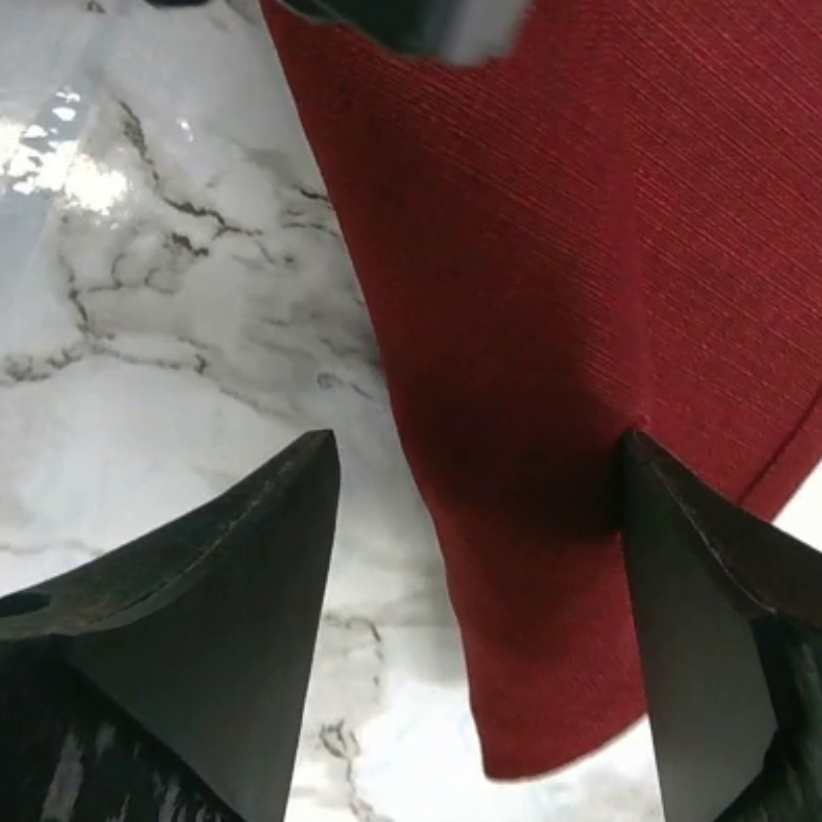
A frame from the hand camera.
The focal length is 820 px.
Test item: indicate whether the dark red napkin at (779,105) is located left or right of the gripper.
right
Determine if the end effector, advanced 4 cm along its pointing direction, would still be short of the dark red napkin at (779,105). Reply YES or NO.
YES
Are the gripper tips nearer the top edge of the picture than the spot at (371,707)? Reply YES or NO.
YES
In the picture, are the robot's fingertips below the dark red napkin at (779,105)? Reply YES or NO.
YES
